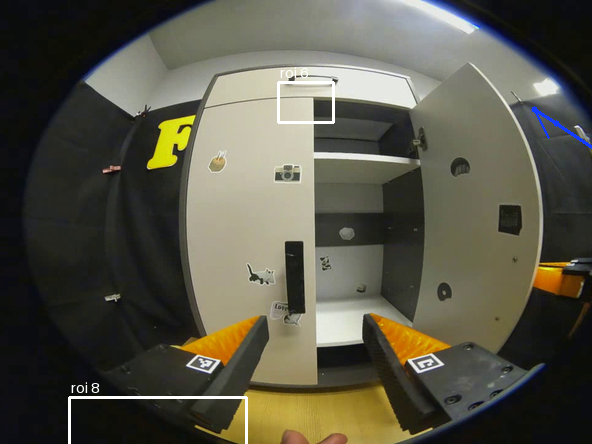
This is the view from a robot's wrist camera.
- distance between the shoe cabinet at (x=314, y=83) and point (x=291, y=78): 58 mm.
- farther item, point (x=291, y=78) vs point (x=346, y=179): Point (x=346, y=179).
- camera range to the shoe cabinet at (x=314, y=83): 354 mm.
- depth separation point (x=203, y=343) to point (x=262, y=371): 262 mm.
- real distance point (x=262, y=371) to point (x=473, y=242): 555 mm.
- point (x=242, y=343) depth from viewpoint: 98 mm.
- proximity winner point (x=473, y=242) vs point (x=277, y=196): Point (x=473, y=242).
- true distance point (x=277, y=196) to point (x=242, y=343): 288 mm.
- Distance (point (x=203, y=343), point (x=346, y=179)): 596 mm.
